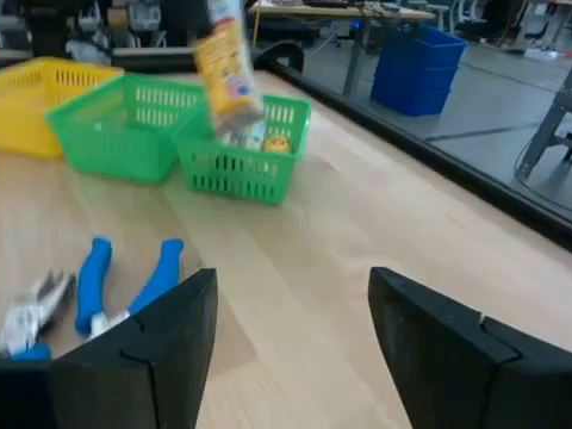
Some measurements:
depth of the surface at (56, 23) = 53.3 cm
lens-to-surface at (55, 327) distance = 21.5 cm
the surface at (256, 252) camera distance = 29.8 cm
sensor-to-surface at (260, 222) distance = 33.0 cm
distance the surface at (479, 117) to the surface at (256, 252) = 361.6 cm
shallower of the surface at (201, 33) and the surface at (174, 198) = The surface at (201, 33)
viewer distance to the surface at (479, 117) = 339.9 cm
